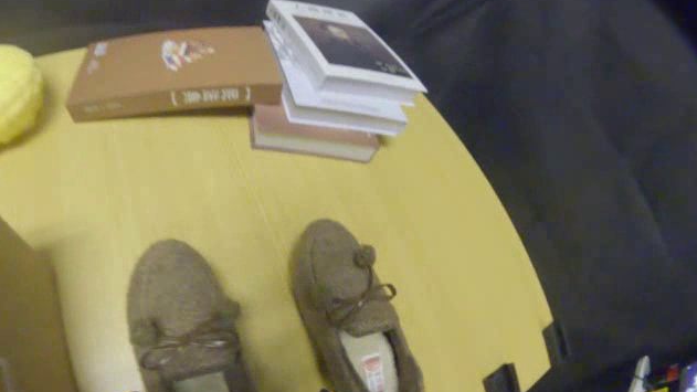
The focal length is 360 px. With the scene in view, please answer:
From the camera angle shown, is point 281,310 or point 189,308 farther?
point 281,310

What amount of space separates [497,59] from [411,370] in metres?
1.058

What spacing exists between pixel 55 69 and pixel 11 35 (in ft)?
0.833

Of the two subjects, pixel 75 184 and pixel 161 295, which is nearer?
pixel 161 295

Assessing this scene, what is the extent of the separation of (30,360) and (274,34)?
0.563 metres

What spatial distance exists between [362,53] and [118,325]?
491 millimetres

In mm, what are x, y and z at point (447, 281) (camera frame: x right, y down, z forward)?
(129, 113, 434)

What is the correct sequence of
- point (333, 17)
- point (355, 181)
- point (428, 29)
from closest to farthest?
point (355, 181) → point (333, 17) → point (428, 29)

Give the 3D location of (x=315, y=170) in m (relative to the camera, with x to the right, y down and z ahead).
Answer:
(-0.040, -0.037, 0.454)

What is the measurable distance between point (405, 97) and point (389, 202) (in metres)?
0.169

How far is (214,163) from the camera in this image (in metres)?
0.395

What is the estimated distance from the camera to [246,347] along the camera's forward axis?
283 millimetres

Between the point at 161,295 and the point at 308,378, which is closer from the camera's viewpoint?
the point at 161,295

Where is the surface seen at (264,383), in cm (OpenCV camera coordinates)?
(-6.5, 18.6, 26.8)

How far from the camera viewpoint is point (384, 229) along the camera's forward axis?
44.0 centimetres

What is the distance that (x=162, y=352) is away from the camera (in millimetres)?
188

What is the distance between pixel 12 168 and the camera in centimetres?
27.7

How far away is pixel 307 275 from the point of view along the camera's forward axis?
303 millimetres

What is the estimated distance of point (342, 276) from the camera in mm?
295

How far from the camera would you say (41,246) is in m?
0.247

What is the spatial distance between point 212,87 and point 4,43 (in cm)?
54.3

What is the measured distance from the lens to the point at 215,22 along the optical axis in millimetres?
674

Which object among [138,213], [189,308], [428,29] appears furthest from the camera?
[428,29]
